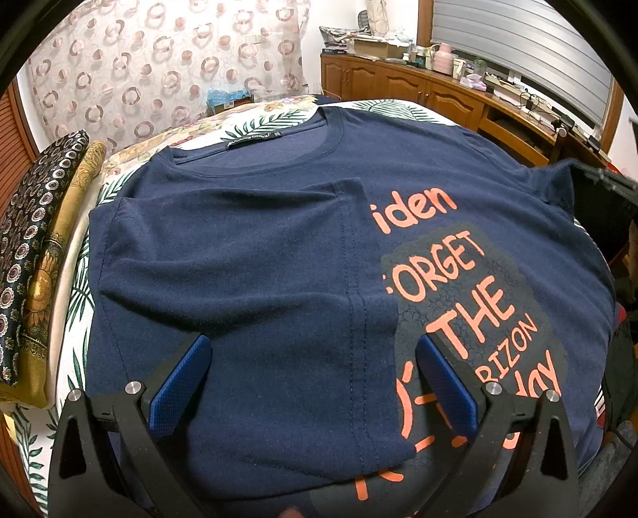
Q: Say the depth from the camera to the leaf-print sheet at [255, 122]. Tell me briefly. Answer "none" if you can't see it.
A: Maybe 266 mm.
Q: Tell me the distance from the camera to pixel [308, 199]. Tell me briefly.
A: Roughly 158 mm.
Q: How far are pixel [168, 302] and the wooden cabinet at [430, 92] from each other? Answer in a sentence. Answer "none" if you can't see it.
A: I'd say 1512 mm.
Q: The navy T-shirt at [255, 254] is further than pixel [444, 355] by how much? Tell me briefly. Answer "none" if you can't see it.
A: Something like 44 mm.
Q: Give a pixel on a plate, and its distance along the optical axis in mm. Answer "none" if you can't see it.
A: none
